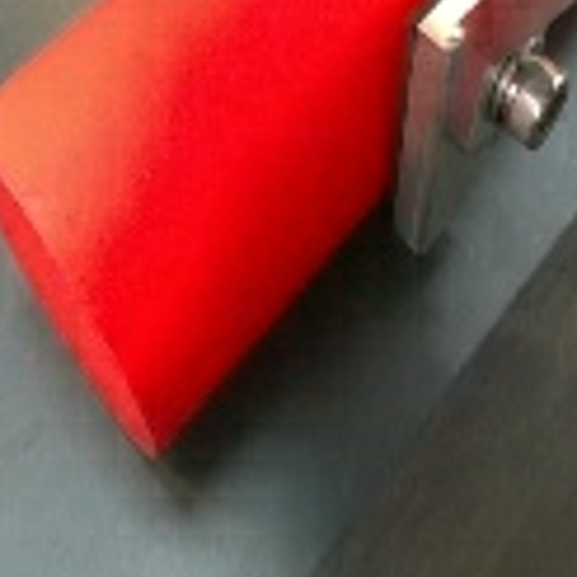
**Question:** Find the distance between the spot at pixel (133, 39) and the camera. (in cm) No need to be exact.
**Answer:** Approx. 12cm

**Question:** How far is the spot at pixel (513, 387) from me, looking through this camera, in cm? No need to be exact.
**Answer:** Approx. 12cm

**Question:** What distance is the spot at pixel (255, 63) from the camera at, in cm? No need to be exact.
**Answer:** Approx. 12cm

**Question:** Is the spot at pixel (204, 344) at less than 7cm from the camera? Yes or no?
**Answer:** No

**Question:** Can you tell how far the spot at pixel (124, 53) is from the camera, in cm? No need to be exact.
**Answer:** Approx. 12cm

